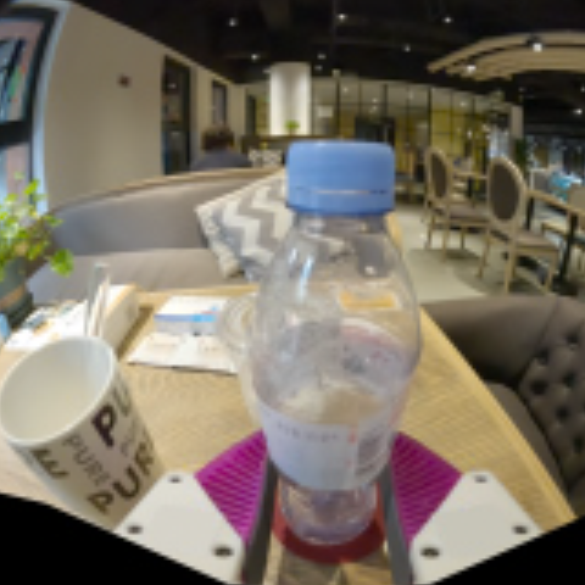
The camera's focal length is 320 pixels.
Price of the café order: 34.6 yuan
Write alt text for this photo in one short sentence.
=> A gripper around a clear plastic bottle at a wooden table in a café-like room, with a printed cup nearby.
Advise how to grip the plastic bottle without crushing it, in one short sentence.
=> Hold it gently around the body with light, even pressure, since thin plastic dents easily.
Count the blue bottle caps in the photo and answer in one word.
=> One
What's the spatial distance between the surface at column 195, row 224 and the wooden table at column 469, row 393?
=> 1325 mm.
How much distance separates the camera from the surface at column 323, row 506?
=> 118 mm.
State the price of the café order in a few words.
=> 34.6 yuan
